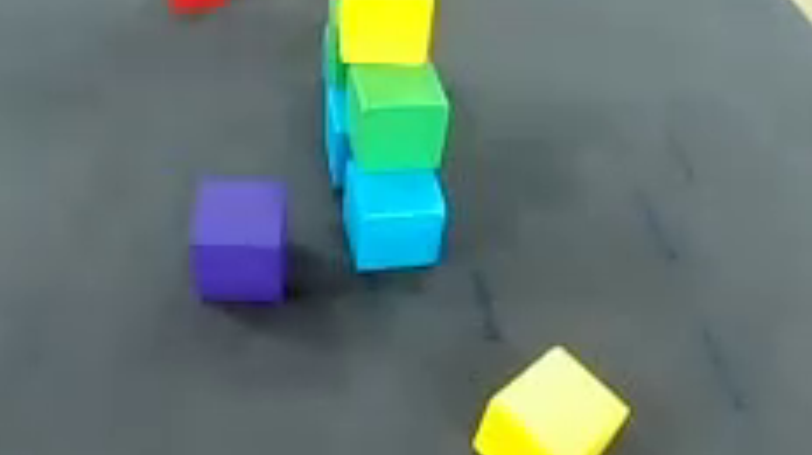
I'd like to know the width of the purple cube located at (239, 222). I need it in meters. 0.031
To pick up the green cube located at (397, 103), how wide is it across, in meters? 0.033
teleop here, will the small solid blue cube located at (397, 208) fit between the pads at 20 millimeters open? no
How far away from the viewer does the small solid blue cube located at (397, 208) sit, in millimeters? 251
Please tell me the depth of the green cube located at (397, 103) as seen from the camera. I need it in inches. 9.5
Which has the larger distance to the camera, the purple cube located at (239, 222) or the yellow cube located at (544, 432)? purple cube
